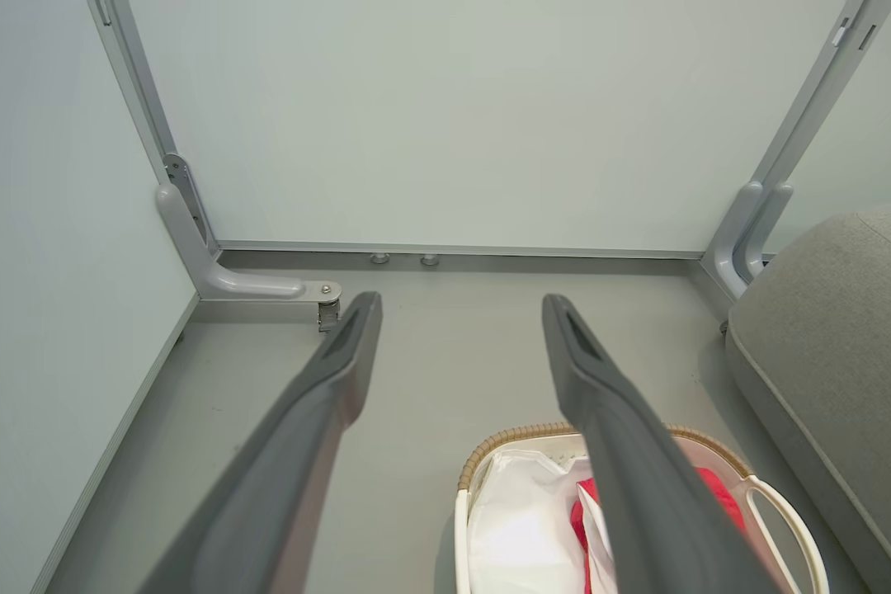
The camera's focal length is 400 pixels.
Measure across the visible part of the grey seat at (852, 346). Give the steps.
True size ≈ 39.3 cm
Endpoints: (852, 214), (852, 561)
Size in the image = 561 - 214 = 347 px
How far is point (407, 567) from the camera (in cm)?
43.0
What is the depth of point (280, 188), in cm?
63.6
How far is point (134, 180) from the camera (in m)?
0.448
